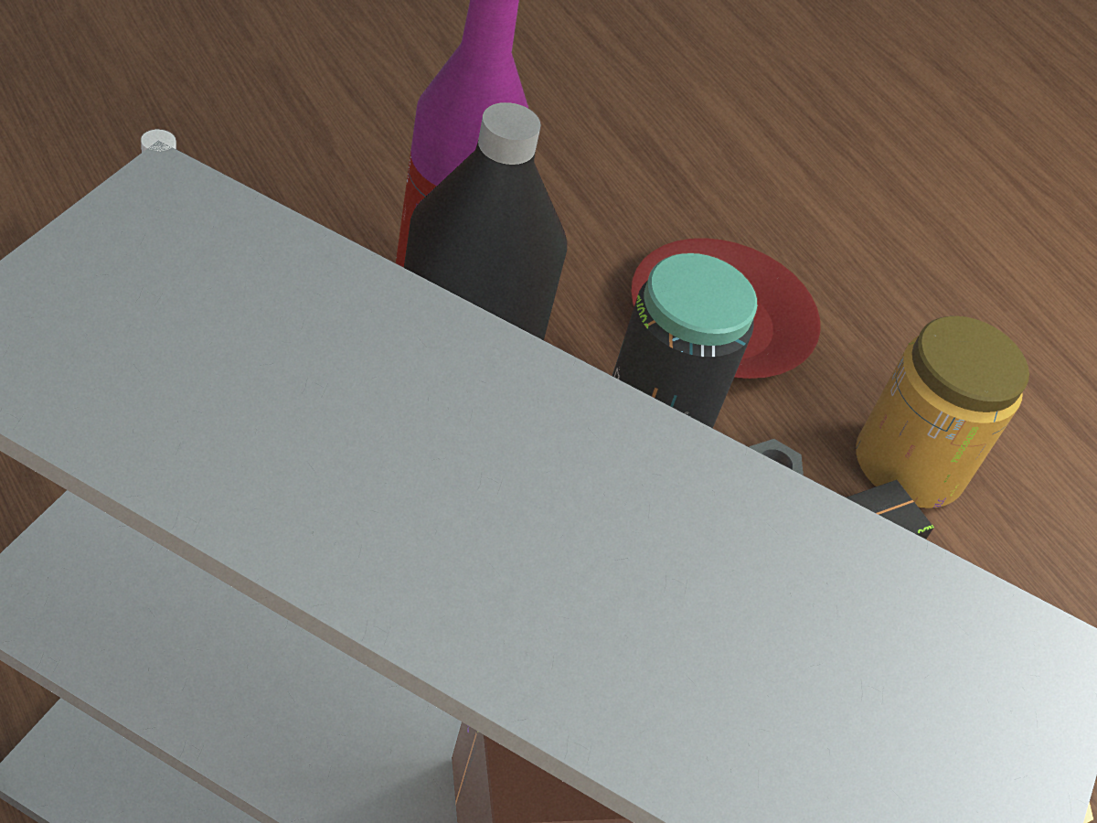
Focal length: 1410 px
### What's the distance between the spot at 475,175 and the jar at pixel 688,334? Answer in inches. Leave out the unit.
8.2

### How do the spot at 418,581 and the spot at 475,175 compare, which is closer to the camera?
spot at 418,581

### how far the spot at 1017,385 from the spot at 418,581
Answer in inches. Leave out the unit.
23.0

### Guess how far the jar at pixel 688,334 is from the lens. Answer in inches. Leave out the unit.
34.7

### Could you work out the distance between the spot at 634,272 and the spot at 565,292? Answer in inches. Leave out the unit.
2.6

